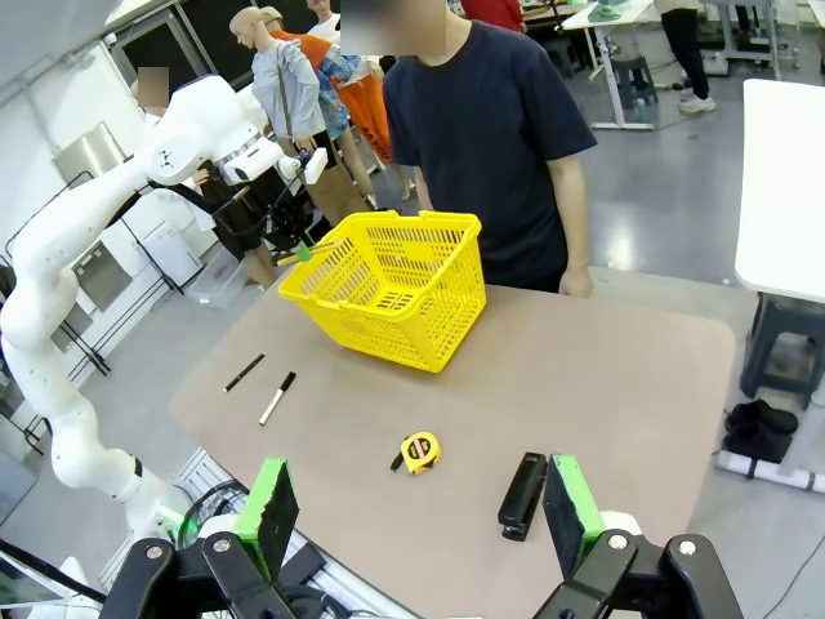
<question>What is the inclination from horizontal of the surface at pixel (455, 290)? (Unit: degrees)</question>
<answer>Approximately 82 deg</answer>
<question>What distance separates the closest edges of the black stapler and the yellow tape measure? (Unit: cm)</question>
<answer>Approximately 13.9 cm</answer>
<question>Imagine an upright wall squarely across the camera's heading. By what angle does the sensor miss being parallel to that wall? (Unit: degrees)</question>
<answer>Approximately 37 deg</answer>
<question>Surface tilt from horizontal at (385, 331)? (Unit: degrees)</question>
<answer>Approximately 82 deg</answer>
